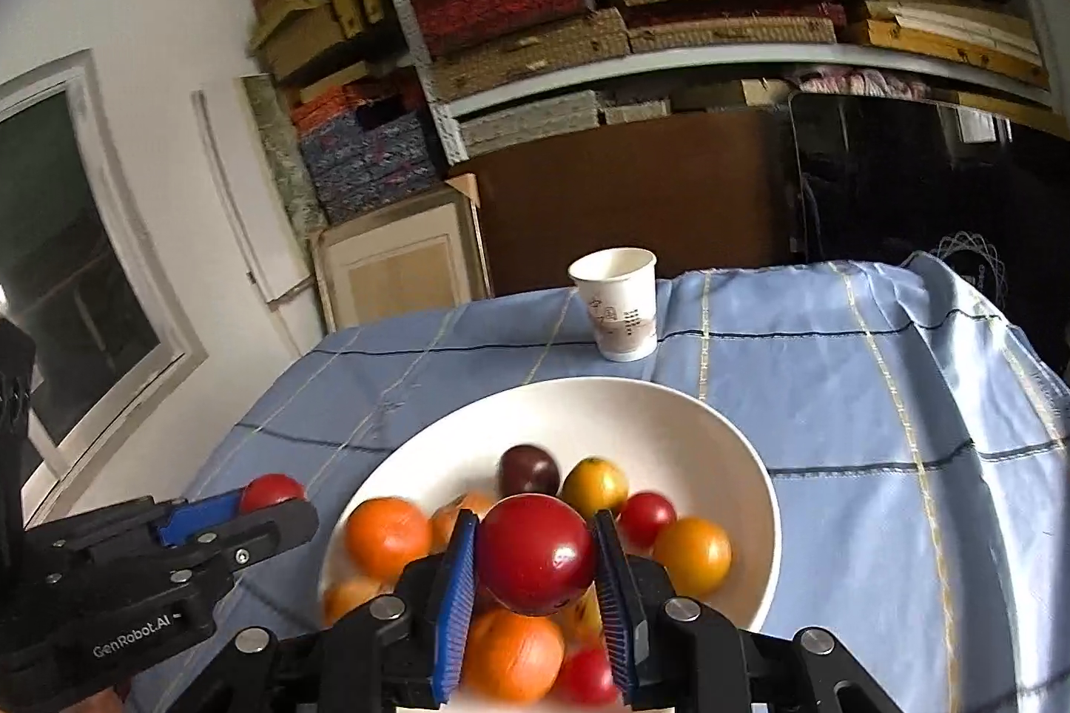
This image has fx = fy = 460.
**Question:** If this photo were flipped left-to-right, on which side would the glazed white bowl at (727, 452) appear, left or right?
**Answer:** left

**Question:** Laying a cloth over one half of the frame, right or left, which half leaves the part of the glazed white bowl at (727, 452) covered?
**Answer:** right

